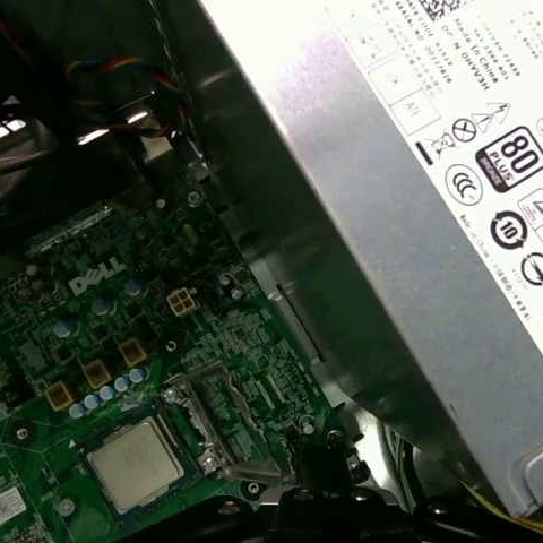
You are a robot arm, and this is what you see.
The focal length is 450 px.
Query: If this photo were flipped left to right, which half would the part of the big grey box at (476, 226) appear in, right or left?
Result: Left
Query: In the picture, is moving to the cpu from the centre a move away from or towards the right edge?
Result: Away from
